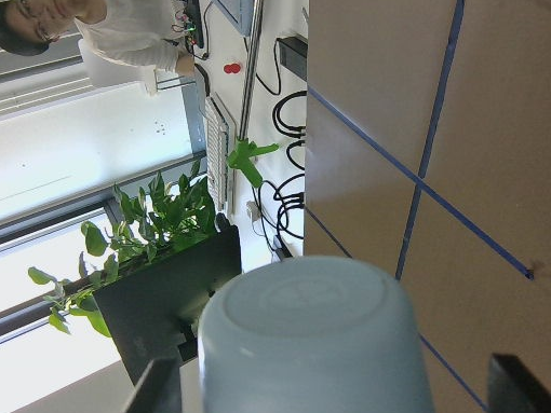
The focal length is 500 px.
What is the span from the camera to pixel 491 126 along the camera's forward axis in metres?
0.45

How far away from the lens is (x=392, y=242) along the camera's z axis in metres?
0.67

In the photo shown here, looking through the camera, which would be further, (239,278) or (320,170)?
(320,170)

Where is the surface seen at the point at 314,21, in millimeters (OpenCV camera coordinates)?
(50, -238, 633)

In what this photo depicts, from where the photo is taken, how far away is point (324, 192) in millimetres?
795

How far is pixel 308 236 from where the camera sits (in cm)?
92.4

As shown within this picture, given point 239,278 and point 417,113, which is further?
point 417,113

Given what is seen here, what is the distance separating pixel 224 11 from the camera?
98.8cm

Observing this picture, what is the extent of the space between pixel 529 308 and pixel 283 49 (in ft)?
1.82

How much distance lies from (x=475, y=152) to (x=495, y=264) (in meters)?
0.12

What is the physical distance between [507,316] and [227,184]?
1.03 meters

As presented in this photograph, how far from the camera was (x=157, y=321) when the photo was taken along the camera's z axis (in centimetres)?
114.7

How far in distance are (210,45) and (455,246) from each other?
0.86 m

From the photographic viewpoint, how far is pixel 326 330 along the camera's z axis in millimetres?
120

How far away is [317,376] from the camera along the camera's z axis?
114 millimetres

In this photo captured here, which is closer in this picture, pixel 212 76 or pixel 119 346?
pixel 119 346

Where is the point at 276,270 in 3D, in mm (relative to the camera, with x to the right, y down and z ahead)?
(0, 18, 146)

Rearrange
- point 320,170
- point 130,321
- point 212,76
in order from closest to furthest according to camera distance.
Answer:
point 320,170 → point 130,321 → point 212,76

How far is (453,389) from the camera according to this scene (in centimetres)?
67.9

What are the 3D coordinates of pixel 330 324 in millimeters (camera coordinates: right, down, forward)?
(13, 28, 122)

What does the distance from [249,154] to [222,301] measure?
905 millimetres

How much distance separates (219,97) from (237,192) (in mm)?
304

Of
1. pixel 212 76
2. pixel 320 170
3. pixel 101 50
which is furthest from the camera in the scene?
pixel 101 50
